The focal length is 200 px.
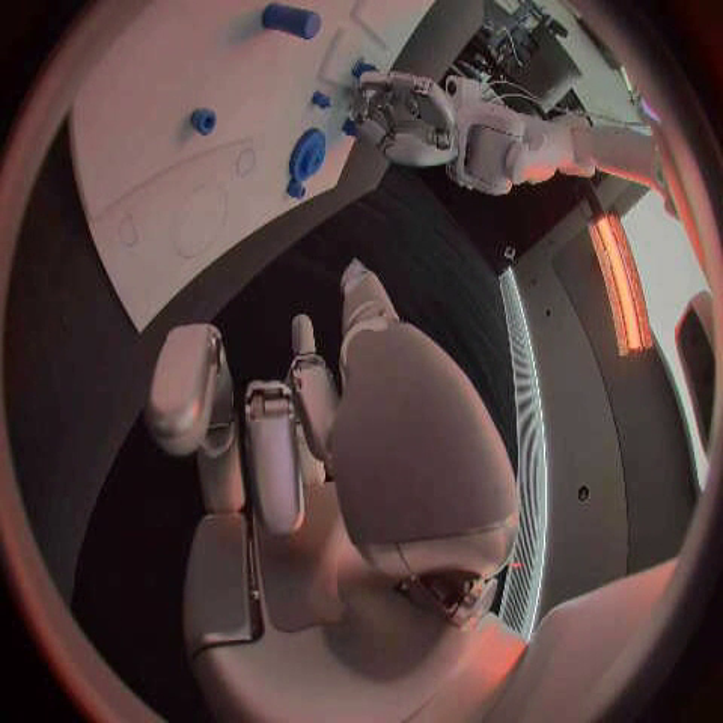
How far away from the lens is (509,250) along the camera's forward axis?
209.0 centimetres

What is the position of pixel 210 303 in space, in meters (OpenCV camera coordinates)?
(-0.200, -0.063, 0.234)

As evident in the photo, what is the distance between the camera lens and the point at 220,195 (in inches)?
5.48

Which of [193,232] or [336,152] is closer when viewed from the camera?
[193,232]

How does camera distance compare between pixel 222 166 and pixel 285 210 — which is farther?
pixel 285 210

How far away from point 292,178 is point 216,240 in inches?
4.80

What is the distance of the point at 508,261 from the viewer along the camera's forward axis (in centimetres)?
214.0

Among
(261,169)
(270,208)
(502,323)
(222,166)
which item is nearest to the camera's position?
(222,166)

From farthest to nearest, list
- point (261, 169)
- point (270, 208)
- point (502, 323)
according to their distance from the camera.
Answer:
1. point (502, 323)
2. point (270, 208)
3. point (261, 169)

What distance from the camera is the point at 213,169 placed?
114 mm

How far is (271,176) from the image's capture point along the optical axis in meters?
0.186

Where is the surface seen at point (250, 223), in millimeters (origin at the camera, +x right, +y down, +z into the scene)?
(-128, -134, 209)

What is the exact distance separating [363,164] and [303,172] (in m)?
0.289

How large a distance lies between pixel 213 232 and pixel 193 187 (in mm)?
55

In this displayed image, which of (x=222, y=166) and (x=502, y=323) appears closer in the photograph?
(x=222, y=166)

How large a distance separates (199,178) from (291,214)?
0.212 m

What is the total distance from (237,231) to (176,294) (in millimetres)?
89

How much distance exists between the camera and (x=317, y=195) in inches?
13.04

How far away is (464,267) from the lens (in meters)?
1.738

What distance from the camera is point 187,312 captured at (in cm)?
19.6

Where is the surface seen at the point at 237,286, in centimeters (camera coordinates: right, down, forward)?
(-18.5, -9.2, 27.9)

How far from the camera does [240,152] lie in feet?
0.416

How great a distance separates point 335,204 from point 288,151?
0.940 ft
